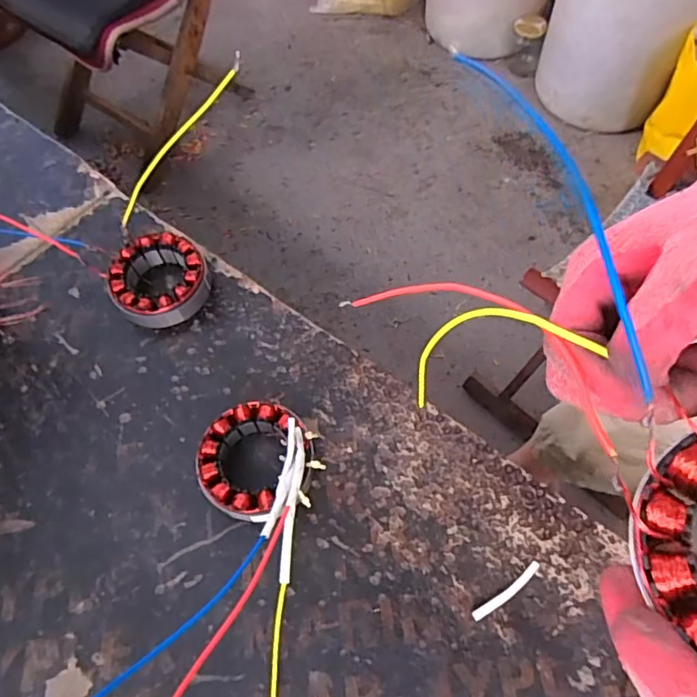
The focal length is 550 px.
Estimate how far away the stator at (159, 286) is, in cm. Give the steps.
Edge pixels: (107, 279), (210, 279)
Actual size ≈ 9.7 cm
Size in pixels = 210 − 107 = 103 px
Distance = focal length × actual size ÷ size in pixels = 550 × 9.7 ÷ 103 = 51.8 cm
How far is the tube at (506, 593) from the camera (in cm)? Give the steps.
Edge pixels: (473, 620), (539, 565)
Actual size ≈ 6.2 cm
Size in pixels = √((539 − 473)² + (620 − 565)²) = 86 px
Distance = focal length × actual size ÷ size in pixels = 550 × 6.2 ÷ 86 = 39.7 cm
